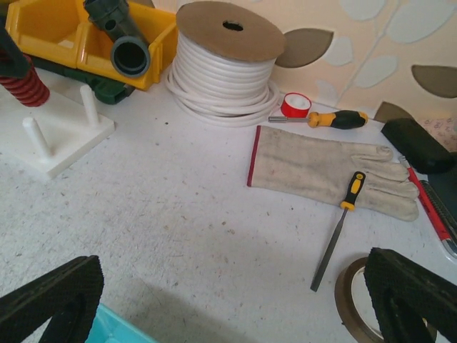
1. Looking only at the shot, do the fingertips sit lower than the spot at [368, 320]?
no
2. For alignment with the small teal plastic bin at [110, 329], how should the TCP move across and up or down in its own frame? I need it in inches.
left by 3.9, down by 5.8
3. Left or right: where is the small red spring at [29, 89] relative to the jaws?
left
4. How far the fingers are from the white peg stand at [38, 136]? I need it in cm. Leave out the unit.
31.1
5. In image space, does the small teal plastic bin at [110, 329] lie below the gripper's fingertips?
yes
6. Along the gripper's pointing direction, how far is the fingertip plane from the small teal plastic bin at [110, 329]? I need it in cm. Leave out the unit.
7.1
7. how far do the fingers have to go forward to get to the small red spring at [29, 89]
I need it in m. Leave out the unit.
0.192
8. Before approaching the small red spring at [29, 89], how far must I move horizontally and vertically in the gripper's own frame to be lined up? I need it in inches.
left by 7.5, up by 0.9
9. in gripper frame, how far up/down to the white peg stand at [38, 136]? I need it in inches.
down by 1.3
